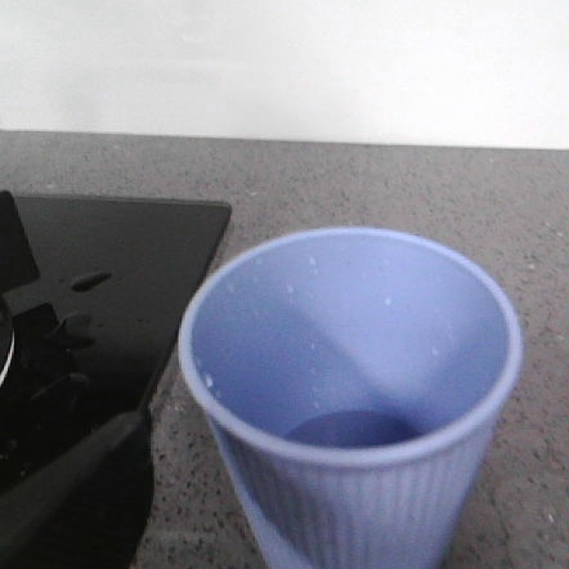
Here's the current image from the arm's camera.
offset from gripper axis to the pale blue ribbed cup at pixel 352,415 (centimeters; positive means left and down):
0.9, 4.8
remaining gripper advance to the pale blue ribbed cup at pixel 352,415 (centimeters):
9.0
